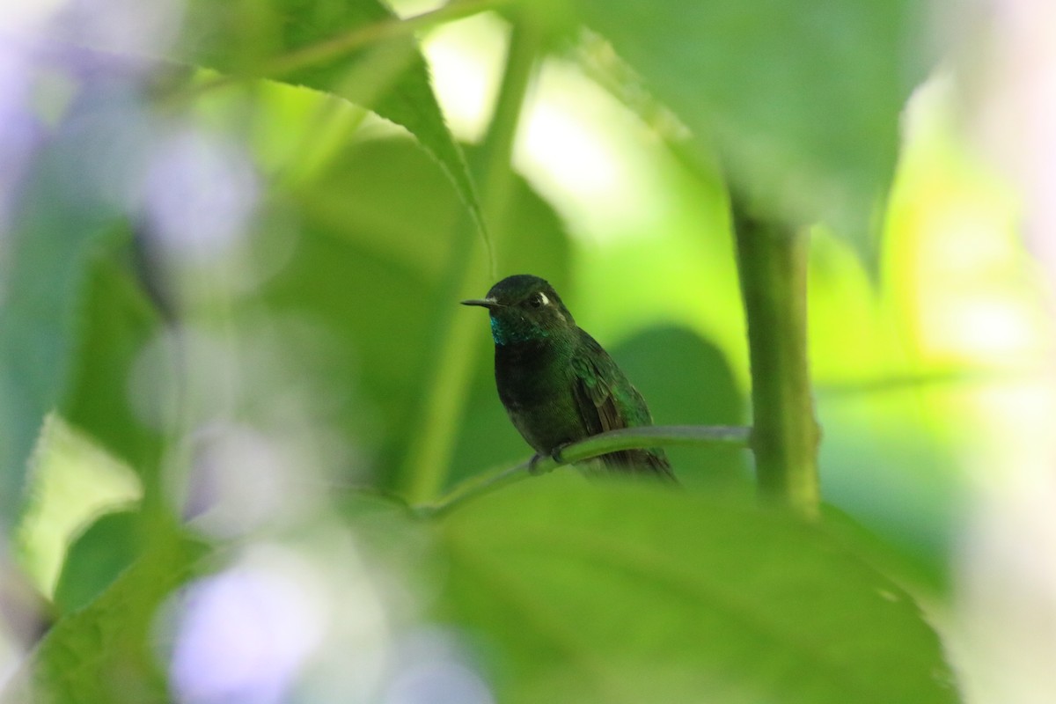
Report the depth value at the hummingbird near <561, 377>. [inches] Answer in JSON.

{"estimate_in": 25.8}

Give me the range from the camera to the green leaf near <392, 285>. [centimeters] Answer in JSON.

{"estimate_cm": 71.5}

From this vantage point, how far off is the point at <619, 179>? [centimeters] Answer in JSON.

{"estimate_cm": 71.4}

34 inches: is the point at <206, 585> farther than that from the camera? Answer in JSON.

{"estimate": false}

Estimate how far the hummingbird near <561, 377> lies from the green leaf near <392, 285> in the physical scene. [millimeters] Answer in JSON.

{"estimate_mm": 101}

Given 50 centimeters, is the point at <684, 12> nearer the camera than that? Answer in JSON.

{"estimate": true}

